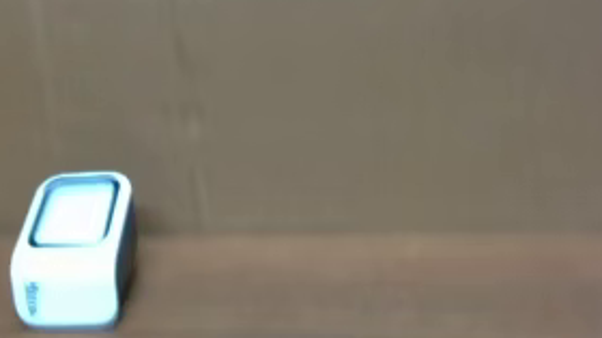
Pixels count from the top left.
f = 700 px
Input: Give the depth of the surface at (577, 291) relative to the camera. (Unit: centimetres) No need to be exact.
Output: 59
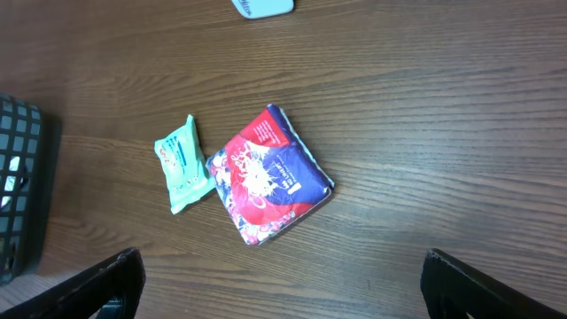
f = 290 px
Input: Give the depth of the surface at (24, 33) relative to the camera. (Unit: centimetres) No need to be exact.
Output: 72
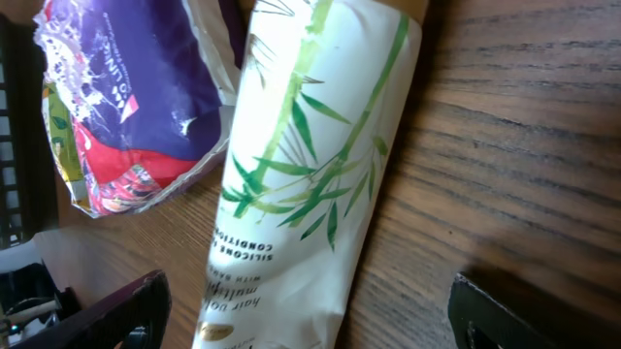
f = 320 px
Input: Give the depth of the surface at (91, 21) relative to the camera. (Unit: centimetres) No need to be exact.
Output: 14
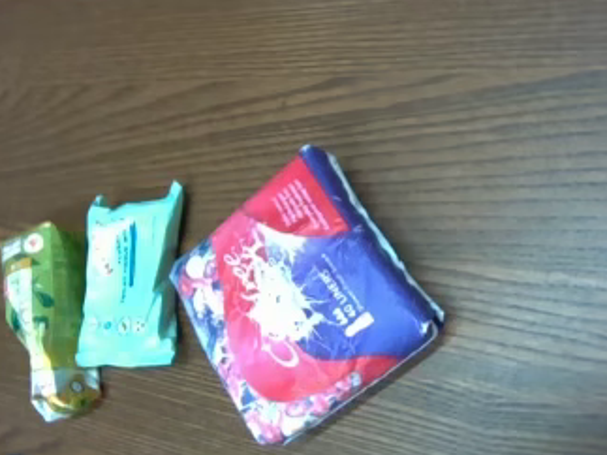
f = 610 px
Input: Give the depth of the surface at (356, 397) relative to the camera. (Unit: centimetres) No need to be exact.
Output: 37
